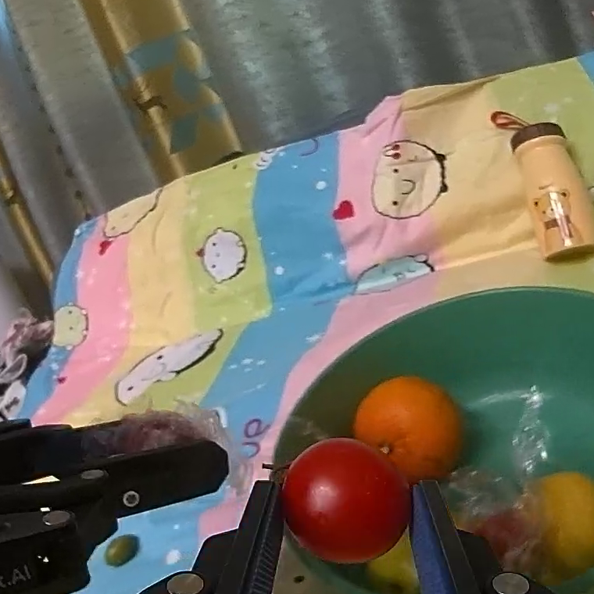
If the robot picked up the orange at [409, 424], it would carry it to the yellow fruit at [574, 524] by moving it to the right in the frame.
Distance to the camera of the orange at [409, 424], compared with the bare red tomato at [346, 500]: farther.
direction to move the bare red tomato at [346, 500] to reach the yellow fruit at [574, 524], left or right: right
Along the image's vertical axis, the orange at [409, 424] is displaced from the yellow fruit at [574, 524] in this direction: up.
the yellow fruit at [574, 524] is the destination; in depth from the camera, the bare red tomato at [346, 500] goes farther
